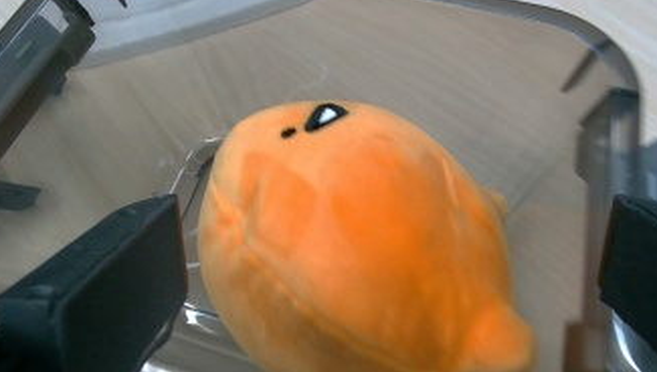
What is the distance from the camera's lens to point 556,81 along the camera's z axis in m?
0.171

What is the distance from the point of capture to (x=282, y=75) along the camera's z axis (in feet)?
0.818

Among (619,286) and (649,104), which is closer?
(619,286)

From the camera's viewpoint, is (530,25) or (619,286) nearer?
(619,286)

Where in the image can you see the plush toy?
(360, 263)

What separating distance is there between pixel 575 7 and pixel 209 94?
0.292 m

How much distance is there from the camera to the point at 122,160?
30.2 cm

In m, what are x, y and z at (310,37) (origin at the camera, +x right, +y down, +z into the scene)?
(-0.009, -0.074, 0.217)

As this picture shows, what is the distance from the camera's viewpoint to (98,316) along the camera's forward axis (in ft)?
0.205

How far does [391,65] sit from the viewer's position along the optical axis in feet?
0.705

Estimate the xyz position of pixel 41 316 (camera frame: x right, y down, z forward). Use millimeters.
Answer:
(-34, 16, 55)

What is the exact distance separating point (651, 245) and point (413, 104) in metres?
0.167

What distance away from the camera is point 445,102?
0.714ft

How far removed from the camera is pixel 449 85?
0.685 ft

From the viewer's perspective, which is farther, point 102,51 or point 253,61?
point 253,61

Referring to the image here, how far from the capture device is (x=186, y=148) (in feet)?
0.993

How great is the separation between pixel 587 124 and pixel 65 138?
320 millimetres

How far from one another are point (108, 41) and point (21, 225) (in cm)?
14.5
